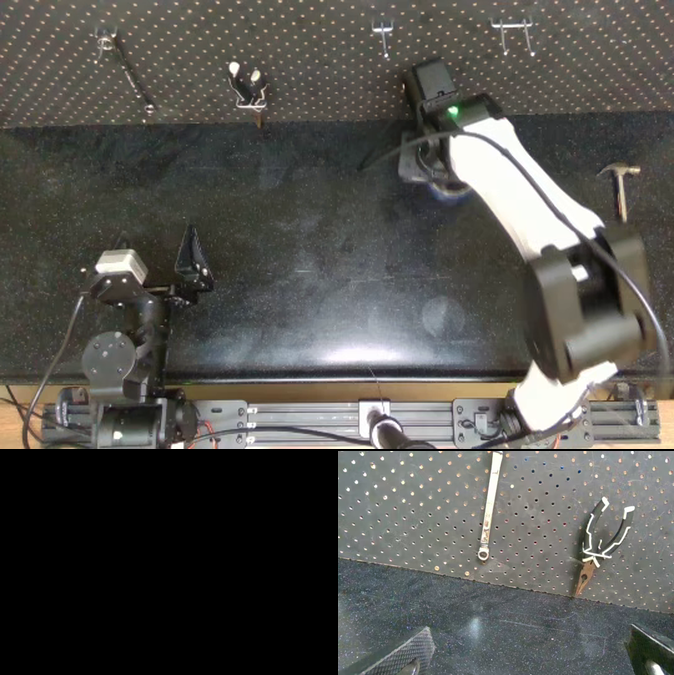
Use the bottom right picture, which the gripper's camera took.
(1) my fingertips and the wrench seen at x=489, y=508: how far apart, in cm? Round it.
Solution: 24 cm
